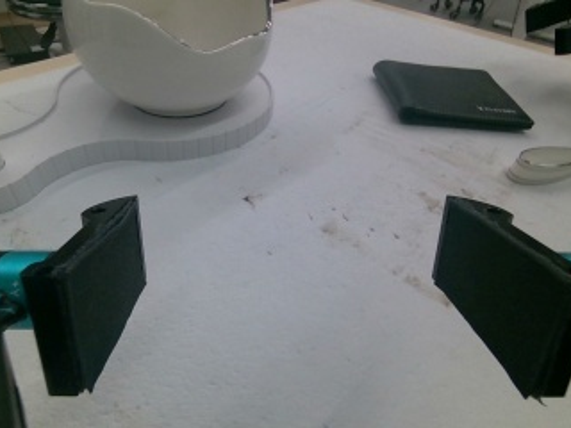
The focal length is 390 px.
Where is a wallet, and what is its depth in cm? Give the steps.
Position in the image: (452, 95)
Edge pixels: (382, 90), (514, 101)
Apparent size = √((514 - 382)² + (101 - 90)²) = 132 px
True size ≈ 11.5 cm
Depth = focal length · true size / apparent size = 390 · 11.5 / 132 = 34.0 cm
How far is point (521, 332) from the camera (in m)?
0.074
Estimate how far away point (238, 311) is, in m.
0.175
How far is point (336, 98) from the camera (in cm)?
35.0
